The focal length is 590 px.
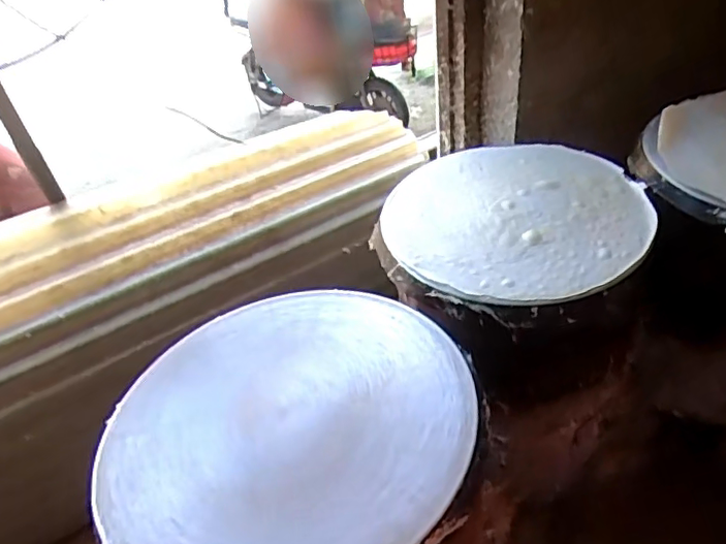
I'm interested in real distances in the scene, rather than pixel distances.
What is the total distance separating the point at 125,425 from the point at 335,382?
0.720ft

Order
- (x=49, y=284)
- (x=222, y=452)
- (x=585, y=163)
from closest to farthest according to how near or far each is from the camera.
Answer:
(x=222, y=452) < (x=585, y=163) < (x=49, y=284)

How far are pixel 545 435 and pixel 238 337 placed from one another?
469mm

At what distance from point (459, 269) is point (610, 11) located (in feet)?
2.455

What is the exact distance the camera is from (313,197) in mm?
1461

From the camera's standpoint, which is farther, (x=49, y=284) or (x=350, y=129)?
(x=350, y=129)

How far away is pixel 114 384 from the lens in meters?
1.328

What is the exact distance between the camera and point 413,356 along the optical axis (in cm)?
64.6

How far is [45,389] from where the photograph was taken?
4.154 ft

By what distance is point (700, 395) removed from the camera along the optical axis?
95.7 cm

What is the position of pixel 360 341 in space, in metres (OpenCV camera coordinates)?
(0.000, 0.079, 0.674)

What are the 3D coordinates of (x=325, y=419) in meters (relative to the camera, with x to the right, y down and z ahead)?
(-0.036, 0.148, 0.595)

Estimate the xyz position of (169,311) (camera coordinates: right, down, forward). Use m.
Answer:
(-0.414, 0.089, 1.354)

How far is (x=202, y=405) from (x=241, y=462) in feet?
0.308

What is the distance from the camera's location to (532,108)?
1.163 metres

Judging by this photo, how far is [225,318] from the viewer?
2.460ft

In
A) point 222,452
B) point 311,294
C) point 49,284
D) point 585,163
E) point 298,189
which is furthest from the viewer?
point 298,189

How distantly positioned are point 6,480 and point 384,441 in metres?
1.121

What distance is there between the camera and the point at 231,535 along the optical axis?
0.519 meters

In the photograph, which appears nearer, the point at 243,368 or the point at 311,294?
the point at 243,368

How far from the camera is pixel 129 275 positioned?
1333mm

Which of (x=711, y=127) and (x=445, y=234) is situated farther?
(x=711, y=127)

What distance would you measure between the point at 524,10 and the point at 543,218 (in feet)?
1.464
